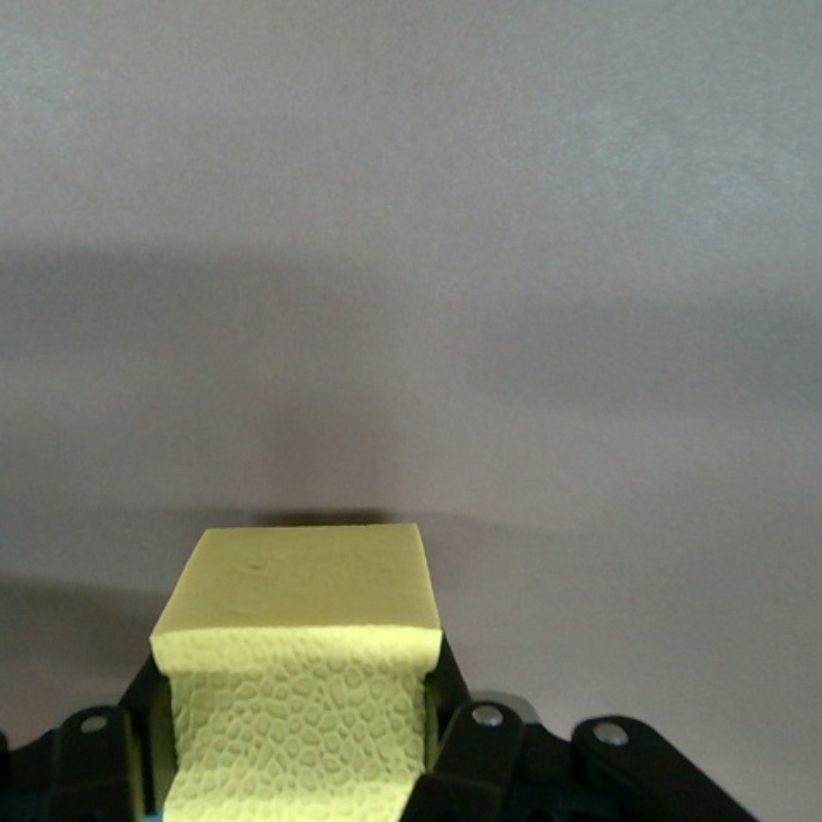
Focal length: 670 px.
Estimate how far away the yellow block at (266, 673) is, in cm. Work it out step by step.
Actual span ~ 5.2 cm
Edge pixels: (166, 673), (425, 673)
Apparent span = 425 - 166 = 259 px
Distance = focal length * actual span / apparent span = 670 * 5.2 / 259 = 13.5 cm
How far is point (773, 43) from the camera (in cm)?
16.4
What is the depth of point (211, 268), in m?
0.18
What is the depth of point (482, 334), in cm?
18.7
